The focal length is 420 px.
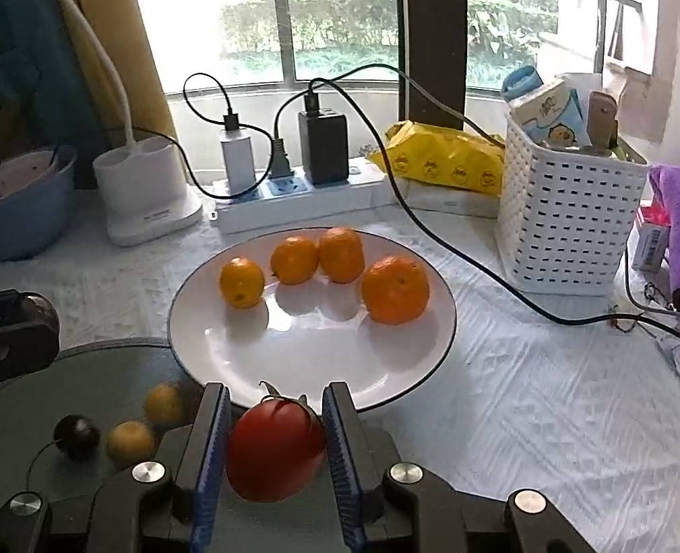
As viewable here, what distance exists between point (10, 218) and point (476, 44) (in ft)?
6.669

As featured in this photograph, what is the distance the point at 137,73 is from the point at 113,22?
0.208 feet

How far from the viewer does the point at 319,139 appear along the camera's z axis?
0.366 m

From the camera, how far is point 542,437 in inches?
8.06

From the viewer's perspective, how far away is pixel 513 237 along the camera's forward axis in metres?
0.304

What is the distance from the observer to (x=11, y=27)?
348mm

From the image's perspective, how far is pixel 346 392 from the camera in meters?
0.114

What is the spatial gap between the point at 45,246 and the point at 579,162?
481 mm

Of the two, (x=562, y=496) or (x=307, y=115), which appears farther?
(x=307, y=115)

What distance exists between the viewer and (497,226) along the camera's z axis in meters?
0.355

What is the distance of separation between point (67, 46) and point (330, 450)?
0.471m

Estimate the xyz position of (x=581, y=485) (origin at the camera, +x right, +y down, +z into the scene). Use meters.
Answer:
(0.136, 0.109, 0.177)

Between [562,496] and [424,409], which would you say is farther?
[424,409]

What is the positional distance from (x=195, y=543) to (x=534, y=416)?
211mm

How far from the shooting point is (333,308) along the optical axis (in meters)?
0.285

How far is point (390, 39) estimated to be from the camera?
1635 millimetres

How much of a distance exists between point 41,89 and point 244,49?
1.518 meters

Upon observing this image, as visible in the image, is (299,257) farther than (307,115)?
No

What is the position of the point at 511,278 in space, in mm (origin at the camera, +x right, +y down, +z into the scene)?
(135, 1, 307)

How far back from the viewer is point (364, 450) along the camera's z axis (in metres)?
0.088

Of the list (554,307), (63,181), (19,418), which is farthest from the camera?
(63,181)

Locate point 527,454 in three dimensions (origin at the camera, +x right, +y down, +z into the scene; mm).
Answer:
(106, 95, 197)

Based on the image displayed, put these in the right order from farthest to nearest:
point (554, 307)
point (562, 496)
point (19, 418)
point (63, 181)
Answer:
point (63, 181) → point (554, 307) → point (19, 418) → point (562, 496)
